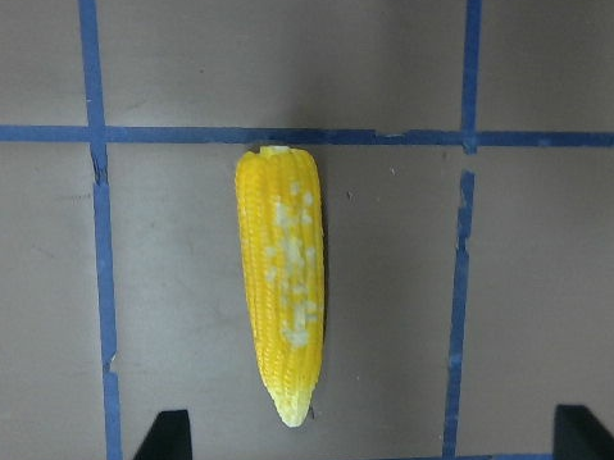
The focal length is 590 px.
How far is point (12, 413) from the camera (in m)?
0.400
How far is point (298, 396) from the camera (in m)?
0.379
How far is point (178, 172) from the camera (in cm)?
37.9
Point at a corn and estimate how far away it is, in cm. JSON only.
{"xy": [276, 180], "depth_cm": 34.0}
